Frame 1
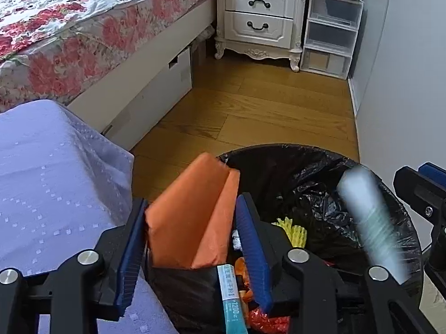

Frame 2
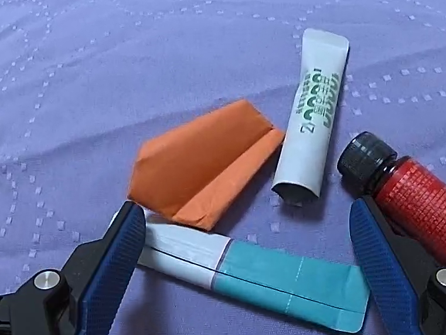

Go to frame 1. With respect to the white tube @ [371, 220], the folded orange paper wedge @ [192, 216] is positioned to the left in the frame.
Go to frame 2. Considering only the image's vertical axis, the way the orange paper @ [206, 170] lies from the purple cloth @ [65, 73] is down.
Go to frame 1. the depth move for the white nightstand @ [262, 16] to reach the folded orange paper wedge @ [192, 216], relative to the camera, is closer
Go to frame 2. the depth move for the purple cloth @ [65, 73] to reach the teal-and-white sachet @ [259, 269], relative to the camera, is closer
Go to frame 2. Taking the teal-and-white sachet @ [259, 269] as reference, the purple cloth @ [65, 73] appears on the left side in the photo.
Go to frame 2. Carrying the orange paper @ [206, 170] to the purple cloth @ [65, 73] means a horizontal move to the left in the frame.
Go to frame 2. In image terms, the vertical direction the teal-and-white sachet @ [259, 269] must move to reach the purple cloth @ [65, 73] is up.
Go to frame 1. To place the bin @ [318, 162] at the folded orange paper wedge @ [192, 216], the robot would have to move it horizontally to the left in the image.
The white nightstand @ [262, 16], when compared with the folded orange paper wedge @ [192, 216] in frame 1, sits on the right.
